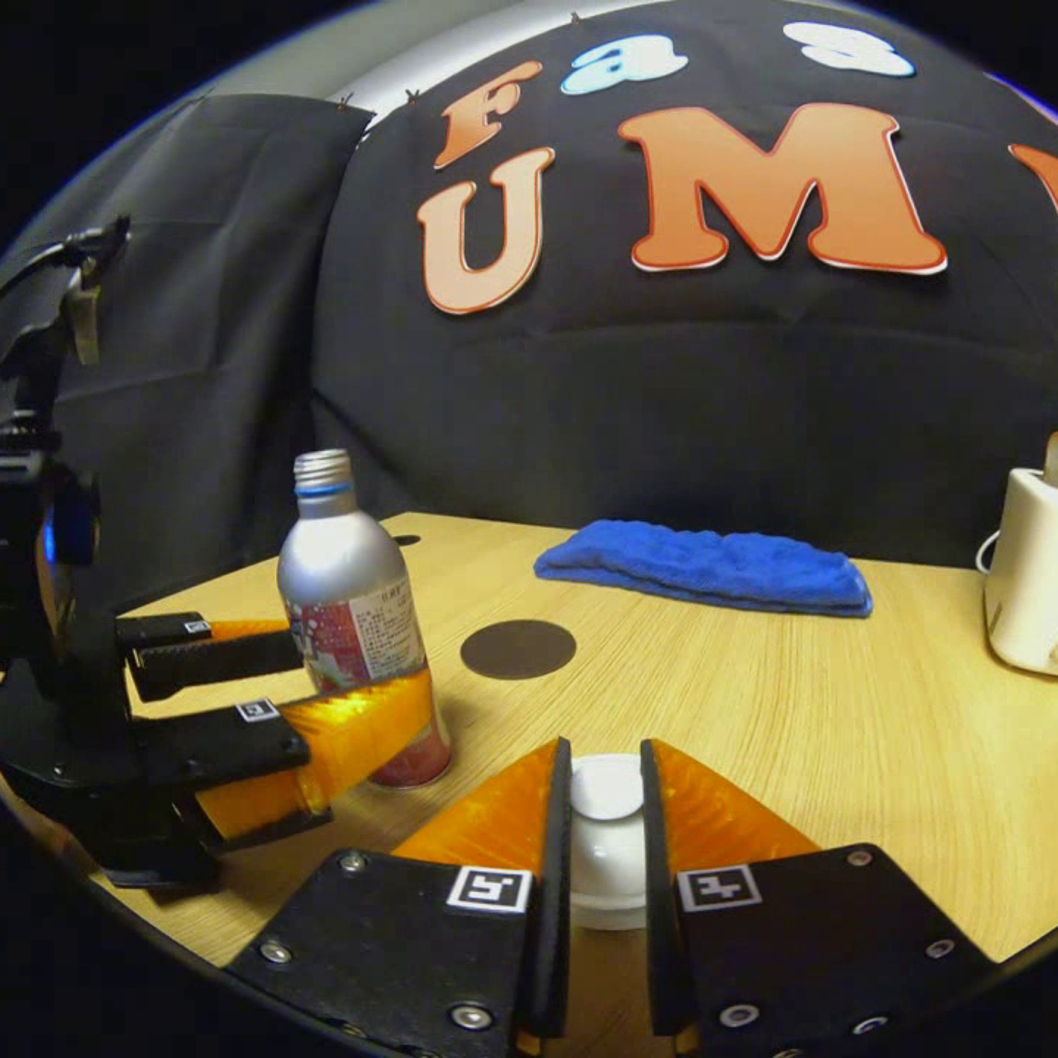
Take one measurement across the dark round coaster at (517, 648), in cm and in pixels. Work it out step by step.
Actual span ~ 9.9 cm
Edge pixels: (460, 649), (575, 649)
Span in pixels = 575 - 460 = 115 px
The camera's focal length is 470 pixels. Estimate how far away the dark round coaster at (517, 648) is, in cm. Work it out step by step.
Distance from the camera = focal length * actual span / span in pixels = 470 * 9.9 / 115 = 40.5 cm
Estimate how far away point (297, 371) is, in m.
0.815
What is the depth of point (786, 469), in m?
0.515
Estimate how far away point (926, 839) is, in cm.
14.6
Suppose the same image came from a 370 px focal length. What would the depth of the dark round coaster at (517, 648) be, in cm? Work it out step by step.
Distance from the camera = focal length * actual span / span in pixels = 370 * 9.9 / 115 = 31.9 cm
